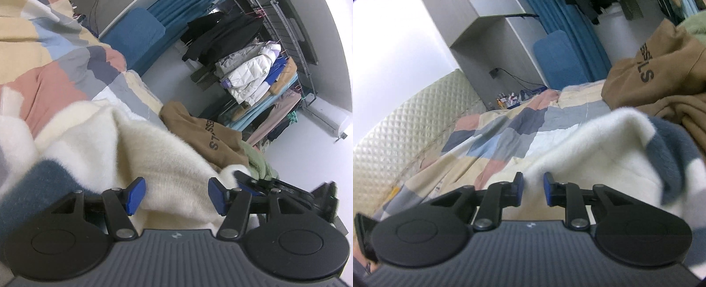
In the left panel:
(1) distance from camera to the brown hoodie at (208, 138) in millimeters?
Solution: 643mm.
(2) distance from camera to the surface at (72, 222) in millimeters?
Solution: 59mm.
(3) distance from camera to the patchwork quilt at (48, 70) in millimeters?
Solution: 264mm.
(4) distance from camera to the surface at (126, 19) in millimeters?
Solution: 1155mm.
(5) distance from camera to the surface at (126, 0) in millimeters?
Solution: 1047mm.
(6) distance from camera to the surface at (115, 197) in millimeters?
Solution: 87mm.
